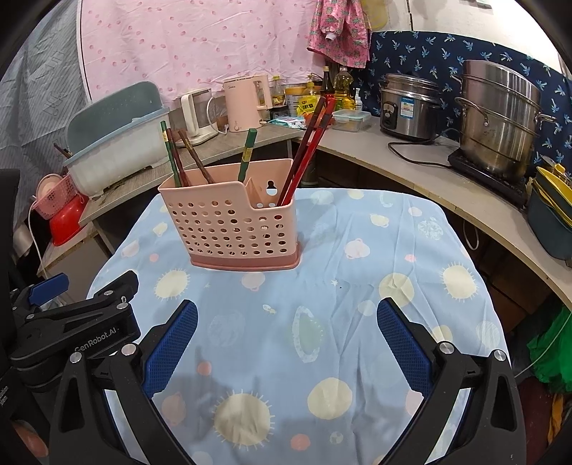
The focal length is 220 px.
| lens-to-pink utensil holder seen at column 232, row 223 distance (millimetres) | 285 |
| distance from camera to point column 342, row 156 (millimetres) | 613 |
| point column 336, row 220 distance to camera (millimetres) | 391 |
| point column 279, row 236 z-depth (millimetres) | 299 |
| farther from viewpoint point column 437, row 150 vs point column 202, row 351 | point column 437, row 150 |
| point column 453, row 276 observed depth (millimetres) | 263 |
